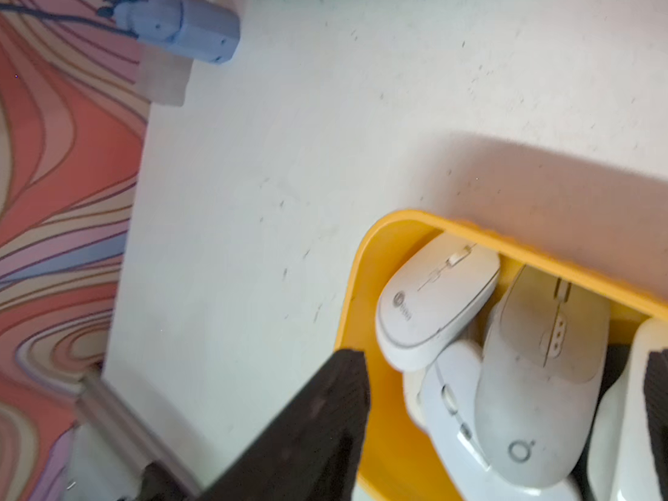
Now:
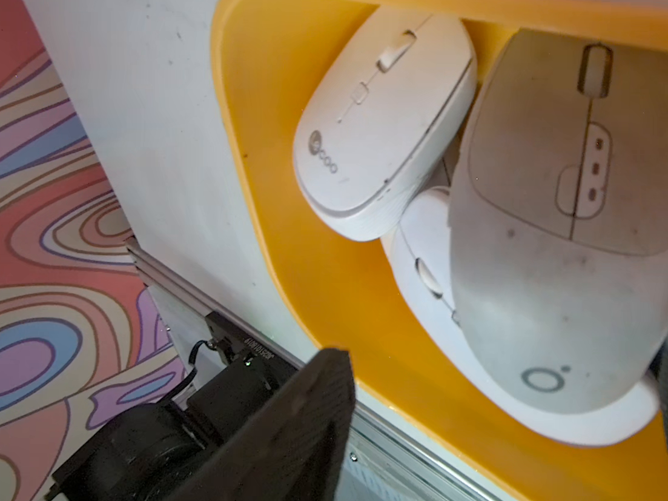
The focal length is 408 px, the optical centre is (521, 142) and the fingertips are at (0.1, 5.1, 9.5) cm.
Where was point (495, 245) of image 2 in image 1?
[508, 363]
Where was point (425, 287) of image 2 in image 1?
[445, 407]
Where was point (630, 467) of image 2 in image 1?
out of view
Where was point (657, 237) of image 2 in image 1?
[583, 373]
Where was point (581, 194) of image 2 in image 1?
[551, 345]
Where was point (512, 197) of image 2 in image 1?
[519, 341]
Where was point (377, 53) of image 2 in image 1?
[447, 255]
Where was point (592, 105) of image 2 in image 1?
[560, 305]
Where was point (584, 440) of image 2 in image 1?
out of view
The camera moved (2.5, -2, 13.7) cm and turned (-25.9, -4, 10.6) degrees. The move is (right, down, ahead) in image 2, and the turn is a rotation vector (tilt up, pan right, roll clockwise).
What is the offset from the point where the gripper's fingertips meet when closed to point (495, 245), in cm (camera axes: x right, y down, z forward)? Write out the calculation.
In image 1: (508, 363)
Lens distortion: small, but non-square pixels can throw off triangulation
Depth by eye ≈ 9.9 cm
Right of the camera ≈ -0.6 cm
Down from the camera ≈ 2.3 cm
From the fingertips = (right, down, depth) - fingertips = (-0.6, 2.3, 9.9) - (0.1, 5.1, 9.5) = (-0.7, -2.8, 0.4) cm
Is that point where the fingertips would close? no
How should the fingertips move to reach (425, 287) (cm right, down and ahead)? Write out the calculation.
In image 1: (445, 407)
Lens distortion: small, but non-square pixels can throw off triangulation
Depth by eye ≈ 15.0 cm
Right of the camera ≈ -3.5 cm
Down from the camera ≈ 5.0 cm
From the fingertips = (right, down, depth) - fingertips = (-3.5, 5.0, 15.0) - (0.1, 5.1, 9.5) = (-3.6, -0.1, 5.5) cm
Is that point where the fingertips would close? no
